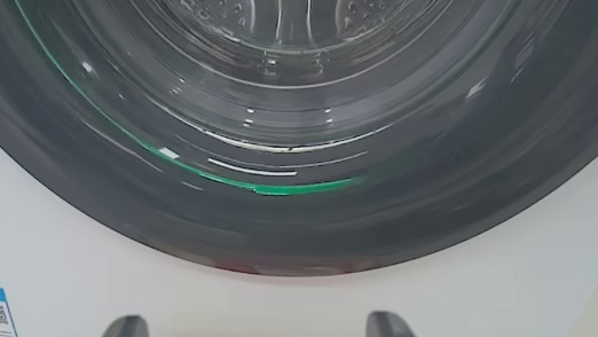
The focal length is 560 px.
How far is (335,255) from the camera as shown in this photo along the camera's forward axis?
387mm

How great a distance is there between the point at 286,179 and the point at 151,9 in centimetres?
14.4

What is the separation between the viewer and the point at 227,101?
400 mm

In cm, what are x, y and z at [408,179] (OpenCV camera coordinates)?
(7.1, 0.8, 37.2)

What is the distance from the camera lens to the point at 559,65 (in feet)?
1.105

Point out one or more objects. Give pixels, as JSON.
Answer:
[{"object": "washing machine", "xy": [86, 289]}]

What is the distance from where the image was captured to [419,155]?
14.58 inches

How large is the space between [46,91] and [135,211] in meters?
0.095

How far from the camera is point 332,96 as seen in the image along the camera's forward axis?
15.86 inches

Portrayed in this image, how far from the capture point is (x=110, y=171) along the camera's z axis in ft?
1.216

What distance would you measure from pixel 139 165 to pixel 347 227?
0.145 metres

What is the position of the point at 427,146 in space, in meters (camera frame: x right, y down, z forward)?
(0.081, -0.013, 0.369)

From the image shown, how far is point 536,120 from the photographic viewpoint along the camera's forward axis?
0.349 metres

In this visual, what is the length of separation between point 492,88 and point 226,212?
182 mm

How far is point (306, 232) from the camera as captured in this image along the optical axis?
384mm
